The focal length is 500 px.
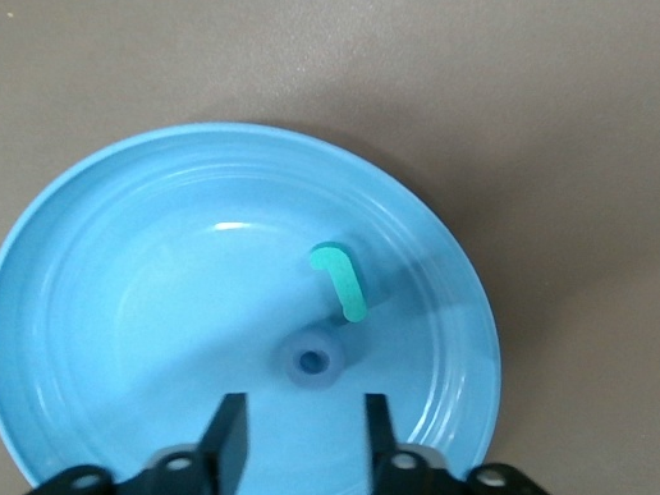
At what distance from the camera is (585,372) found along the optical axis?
20.8 cm

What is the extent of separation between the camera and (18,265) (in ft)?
0.610

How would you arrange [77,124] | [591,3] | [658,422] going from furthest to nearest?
[658,422] > [77,124] > [591,3]

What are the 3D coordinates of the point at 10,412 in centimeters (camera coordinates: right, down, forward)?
(-12.8, 6.6, 20.0)

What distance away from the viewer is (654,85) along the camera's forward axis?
0.177m

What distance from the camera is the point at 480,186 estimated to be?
0.190 metres

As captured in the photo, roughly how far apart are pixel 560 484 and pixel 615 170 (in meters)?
0.141

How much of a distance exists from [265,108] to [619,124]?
0.435ft

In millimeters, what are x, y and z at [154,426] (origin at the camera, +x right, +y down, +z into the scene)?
(-75, 77, 215)

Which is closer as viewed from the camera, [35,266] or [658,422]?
[35,266]

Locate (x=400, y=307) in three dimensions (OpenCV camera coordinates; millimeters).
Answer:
(28, 23, 194)

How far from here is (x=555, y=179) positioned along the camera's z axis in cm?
18.7

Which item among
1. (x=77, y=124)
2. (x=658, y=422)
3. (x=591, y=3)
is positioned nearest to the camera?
(x=591, y=3)

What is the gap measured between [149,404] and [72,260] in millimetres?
69

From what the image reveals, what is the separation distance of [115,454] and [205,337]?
6.8 cm

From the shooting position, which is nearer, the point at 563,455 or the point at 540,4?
the point at 540,4

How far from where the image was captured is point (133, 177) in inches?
7.05

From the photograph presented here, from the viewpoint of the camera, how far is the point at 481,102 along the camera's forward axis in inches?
7.14

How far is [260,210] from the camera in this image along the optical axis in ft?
0.611

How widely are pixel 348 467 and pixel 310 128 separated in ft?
0.469

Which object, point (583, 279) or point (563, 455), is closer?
point (583, 279)

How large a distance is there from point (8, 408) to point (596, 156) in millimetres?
250

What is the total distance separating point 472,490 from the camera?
10.7 cm
